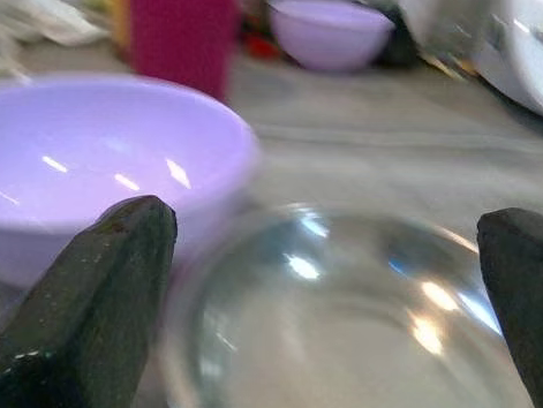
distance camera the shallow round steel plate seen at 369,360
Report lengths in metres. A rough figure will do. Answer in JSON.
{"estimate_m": 0.19}
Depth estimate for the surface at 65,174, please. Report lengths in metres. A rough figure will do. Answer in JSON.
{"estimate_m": 0.24}
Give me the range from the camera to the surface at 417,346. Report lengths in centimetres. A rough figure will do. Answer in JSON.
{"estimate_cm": 19}
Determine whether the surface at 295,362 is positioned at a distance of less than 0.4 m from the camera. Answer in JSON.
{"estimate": true}
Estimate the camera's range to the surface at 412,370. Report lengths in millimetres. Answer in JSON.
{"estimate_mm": 186}
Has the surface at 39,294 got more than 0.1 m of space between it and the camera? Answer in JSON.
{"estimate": false}
